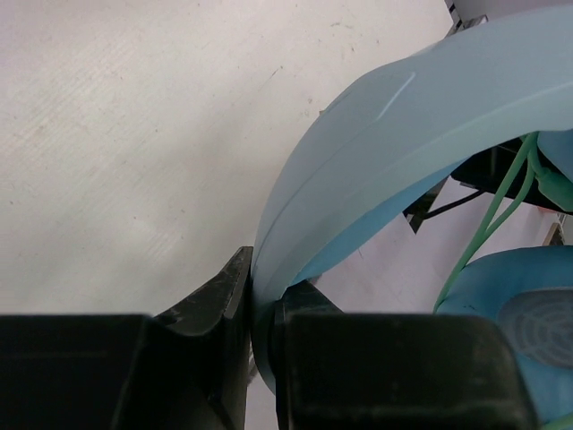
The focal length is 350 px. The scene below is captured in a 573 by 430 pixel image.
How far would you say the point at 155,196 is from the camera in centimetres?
30.1

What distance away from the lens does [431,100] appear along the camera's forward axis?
7.0 centimetres

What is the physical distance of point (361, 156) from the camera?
0.076 metres

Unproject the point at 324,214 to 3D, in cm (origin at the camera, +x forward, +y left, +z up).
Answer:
(8.0, -1.0, 0.1)

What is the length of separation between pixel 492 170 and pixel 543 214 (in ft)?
2.583

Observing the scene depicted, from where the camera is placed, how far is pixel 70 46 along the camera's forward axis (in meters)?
0.260

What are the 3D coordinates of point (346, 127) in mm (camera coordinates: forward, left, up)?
(85, -16, 22)

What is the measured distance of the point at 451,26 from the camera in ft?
1.875

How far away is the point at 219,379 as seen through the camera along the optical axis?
63 millimetres

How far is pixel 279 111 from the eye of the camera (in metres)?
0.373

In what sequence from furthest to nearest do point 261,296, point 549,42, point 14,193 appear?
point 14,193
point 261,296
point 549,42

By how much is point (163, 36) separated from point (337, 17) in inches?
8.69

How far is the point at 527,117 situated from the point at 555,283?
14.1 cm

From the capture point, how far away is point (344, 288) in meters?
0.438

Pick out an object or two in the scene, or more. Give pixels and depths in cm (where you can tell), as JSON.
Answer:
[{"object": "cable", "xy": [475, 240]}, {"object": "padded cup", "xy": [527, 313]}, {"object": "headband", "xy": [358, 170], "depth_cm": 7.6}]

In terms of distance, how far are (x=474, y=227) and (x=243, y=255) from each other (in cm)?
62.1

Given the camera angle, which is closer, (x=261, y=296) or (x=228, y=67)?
(x=261, y=296)

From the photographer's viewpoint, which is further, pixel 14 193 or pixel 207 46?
pixel 207 46
